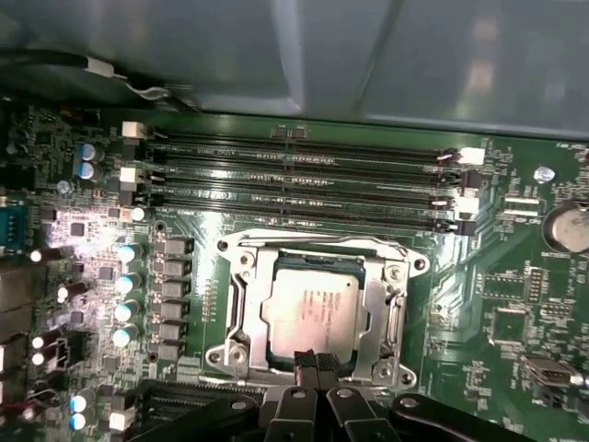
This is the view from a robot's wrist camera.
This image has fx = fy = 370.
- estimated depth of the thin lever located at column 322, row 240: 6.8 in
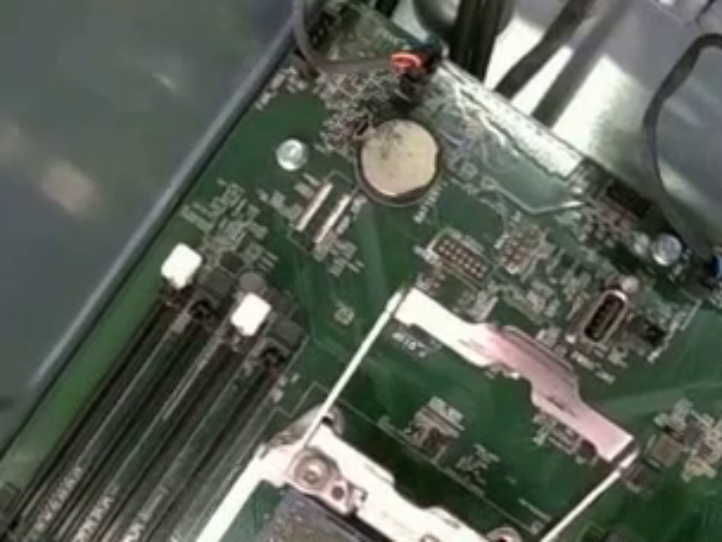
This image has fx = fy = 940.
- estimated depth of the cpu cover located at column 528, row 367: 9.5 in
